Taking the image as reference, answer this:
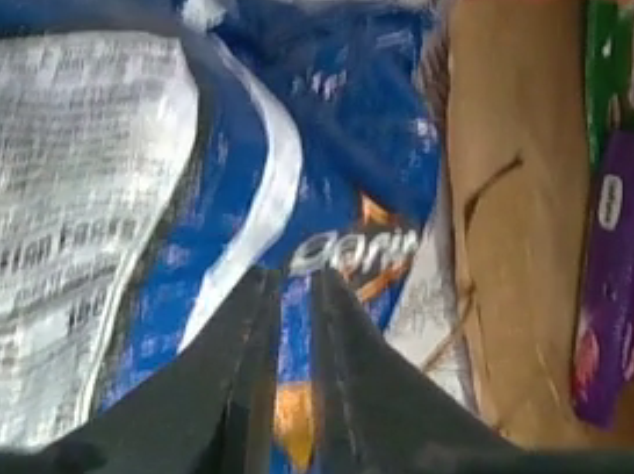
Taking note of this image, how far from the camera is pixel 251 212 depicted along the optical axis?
0.654ft

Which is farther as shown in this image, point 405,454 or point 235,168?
point 235,168

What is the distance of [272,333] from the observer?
0.12m

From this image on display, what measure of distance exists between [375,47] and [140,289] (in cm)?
8.8

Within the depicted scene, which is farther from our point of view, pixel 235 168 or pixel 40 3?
pixel 235 168

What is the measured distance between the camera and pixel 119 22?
16.9cm

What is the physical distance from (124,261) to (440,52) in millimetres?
170

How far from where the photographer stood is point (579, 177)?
408 millimetres

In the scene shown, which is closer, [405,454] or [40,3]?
[405,454]

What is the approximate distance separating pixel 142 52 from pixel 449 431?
109mm

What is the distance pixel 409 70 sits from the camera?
240 millimetres

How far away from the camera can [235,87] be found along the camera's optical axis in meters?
0.19

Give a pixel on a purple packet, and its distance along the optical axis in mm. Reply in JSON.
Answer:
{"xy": [632, 240], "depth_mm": 400}

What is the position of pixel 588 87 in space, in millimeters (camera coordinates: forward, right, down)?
(382, 116, -64)

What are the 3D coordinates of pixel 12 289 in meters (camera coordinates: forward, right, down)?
(0.168, -0.056, 0.010)

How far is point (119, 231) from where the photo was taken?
182 millimetres

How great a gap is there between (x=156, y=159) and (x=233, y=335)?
73mm

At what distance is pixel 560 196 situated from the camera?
1.301ft
